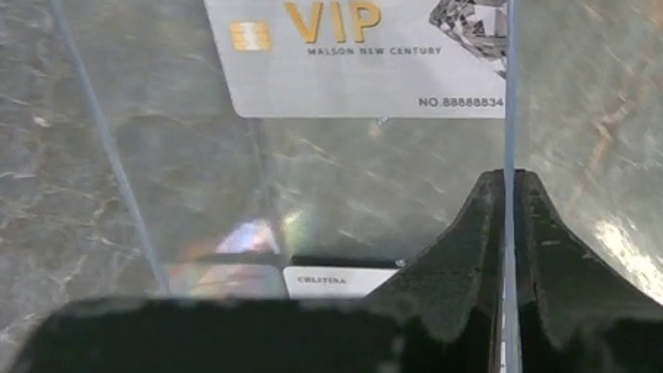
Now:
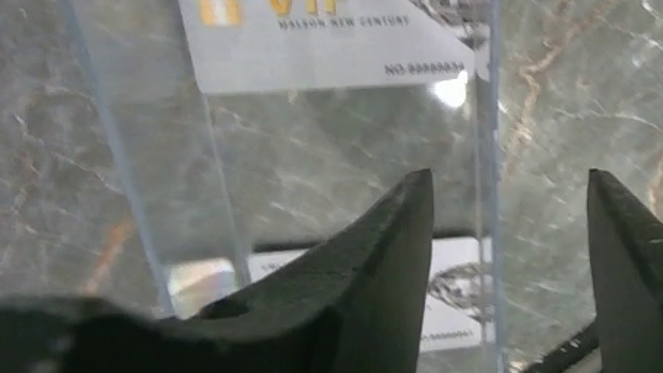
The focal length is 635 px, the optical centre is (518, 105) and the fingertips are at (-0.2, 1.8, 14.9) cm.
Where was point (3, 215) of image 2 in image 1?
[81, 226]
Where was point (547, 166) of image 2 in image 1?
[607, 211]
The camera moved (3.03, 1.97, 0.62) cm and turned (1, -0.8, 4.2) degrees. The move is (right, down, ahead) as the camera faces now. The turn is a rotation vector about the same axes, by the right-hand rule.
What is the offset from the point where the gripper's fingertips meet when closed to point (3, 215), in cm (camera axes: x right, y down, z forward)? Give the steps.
Same point in image 1: (81, 226)
Lens distortion: small
With the camera's turn undone = (81, 226) rotated by (-1, 0.8, -4.2) degrees = (103, 268)
Disparity in x = 103 − 3 = 100 px
Pixels from centre = 103 − 518 = -415 px
Depth = (focal length × move right − pixels from centre × move ahead) / disparity = (635 × 3.03 − (-415) × 0.62) / 100 = (1924.05 − (-257.3)) / 100 = 2181.35 / 100 = 21.8 cm
Right of the camera ≈ -17.9 cm
Down from the camera ≈ 3.8 cm
Offset = (right, down, depth) − fingertips = (-17.9, 3.8, 21.8) − (-0.2, 1.8, 14.9) = (-17.7, 2.0, 6.9) cm
If I closed now, would that point be between the fingertips? no
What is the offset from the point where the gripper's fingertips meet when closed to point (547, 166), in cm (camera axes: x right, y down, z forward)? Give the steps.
Same point in image 1: (607, 211)
Lens distortion: small
With the camera's turn undone = (607, 211) rotated by (-1, 0.8, -4.2) degrees = (624, 215)
Disparity in x = 624 − 547 = 77 px
Pixels from centre = 624 − 518 = 106 px
Depth = (focal length × move right − pixels from centre × move ahead) / disparity = (635 × 3.03 − 106 × 0.62) / 77 = (1924.05 − 65.72) / 77 = 1858.33 / 77 = 24.1 cm
Right of the camera = (x − centre x) × depth / focal length = (547 − 518) × 24.1 / 635 = 1.1 cm
Down from the camera = (y − centre y) × depth / focal length = (166 − 105) × 24.1 / 635 = 2.3 cm
Offset = (right, down, depth) − fingertips = (1.1, 2.3, 24.1) − (-0.2, 1.8, 14.9) = (1.3, 0.5, 9.2) cm
If I closed now, would that point be between the fingertips? no
